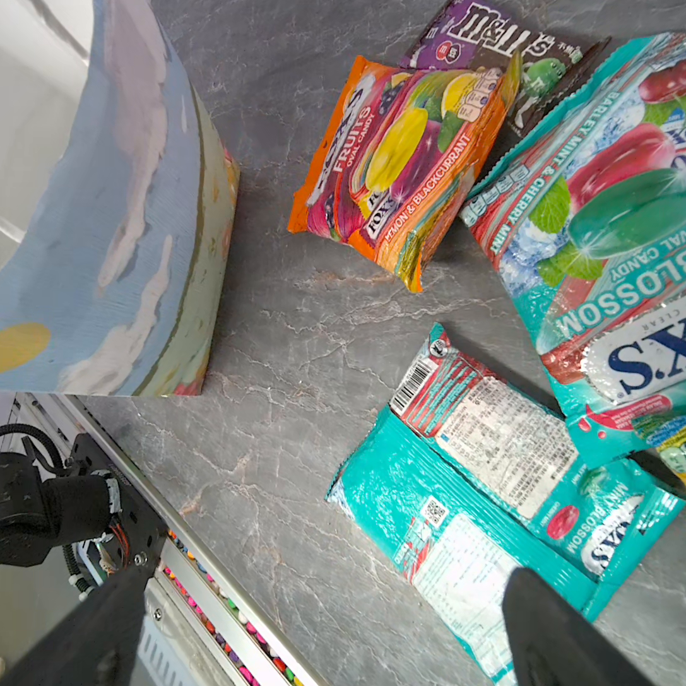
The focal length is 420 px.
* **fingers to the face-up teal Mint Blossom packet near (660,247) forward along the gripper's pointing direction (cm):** 12.9
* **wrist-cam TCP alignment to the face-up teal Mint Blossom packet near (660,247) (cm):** 15.2 to the right / 4.2 up
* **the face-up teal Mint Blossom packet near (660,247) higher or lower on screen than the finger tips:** higher
